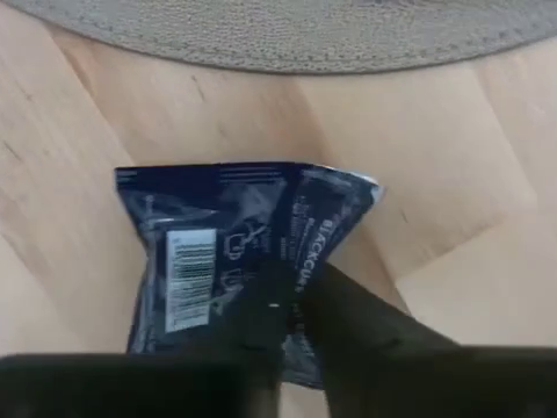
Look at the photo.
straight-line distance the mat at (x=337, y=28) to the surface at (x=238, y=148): 4 centimetres
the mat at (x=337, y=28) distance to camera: 9 centimetres
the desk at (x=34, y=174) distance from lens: 9 centimetres
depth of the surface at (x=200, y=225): 9 centimetres
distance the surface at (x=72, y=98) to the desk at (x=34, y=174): 2 centimetres
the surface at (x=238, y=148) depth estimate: 9 centimetres
